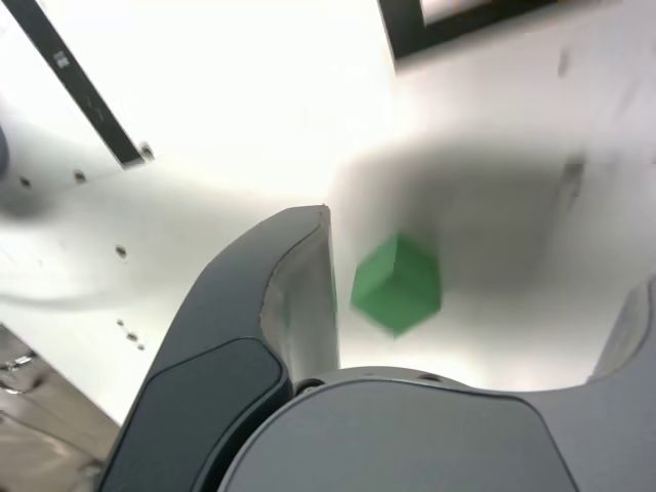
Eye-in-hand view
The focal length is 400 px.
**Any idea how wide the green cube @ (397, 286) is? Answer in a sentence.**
The green cube @ (397, 286) has a width of 59mm.

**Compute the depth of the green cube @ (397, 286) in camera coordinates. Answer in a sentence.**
From the lens, the green cube @ (397, 286) is about 235mm away.

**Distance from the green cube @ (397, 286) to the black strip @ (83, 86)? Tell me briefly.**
Straight-line distance, the black strip @ (83, 86) to the green cube @ (397, 286): 221mm.

